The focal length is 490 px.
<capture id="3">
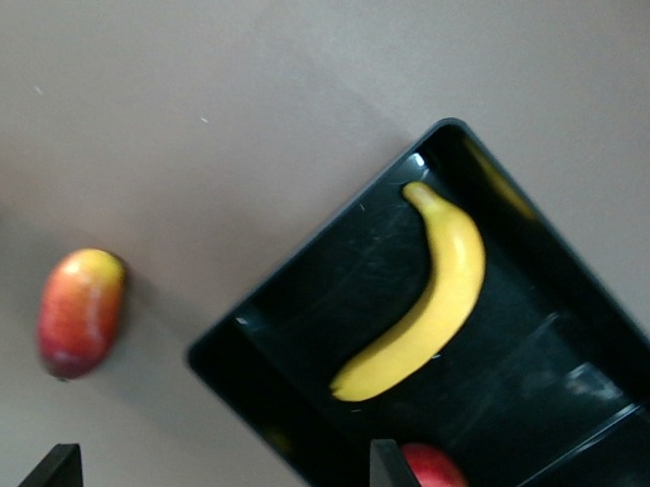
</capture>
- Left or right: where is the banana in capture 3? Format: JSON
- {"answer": "right"}
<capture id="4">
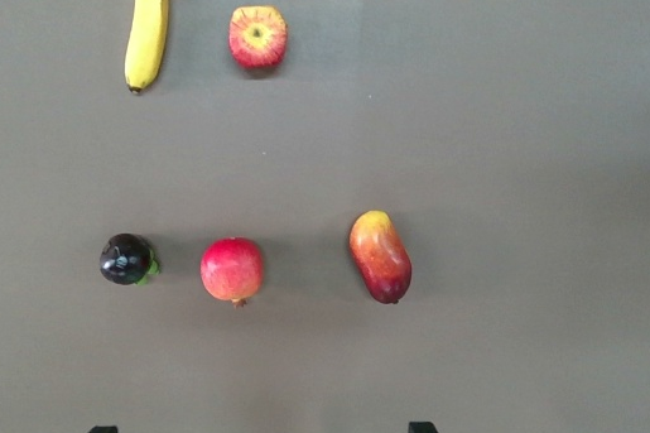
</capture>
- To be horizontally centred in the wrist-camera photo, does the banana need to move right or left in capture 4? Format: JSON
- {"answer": "right"}
